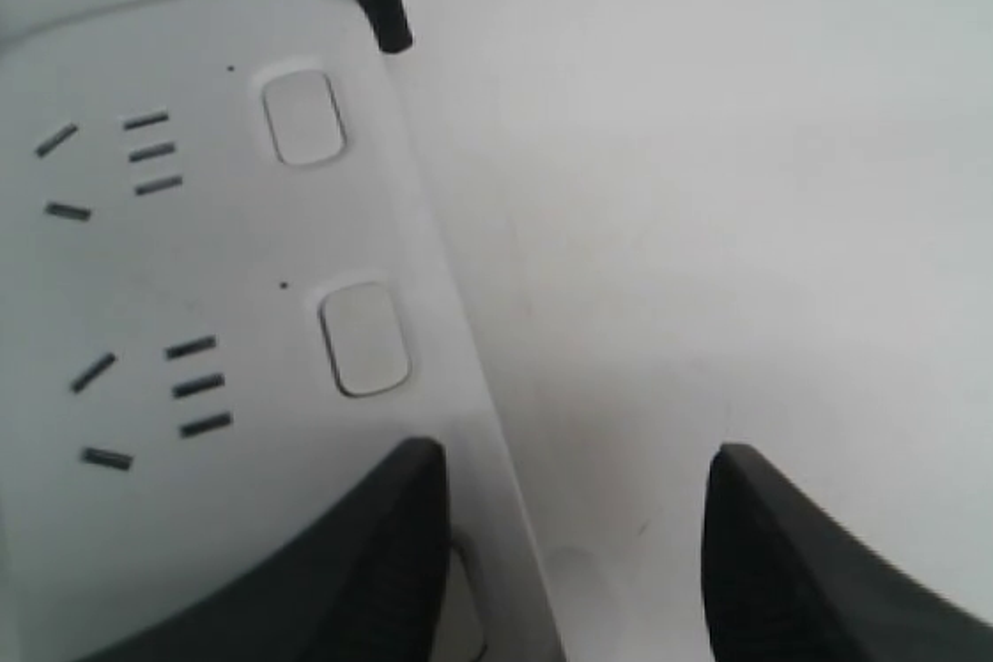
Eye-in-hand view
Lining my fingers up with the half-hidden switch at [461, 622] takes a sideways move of 1.5 centimeters to the left.
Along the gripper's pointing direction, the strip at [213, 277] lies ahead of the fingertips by 2.1 centimeters.
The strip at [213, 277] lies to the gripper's left.
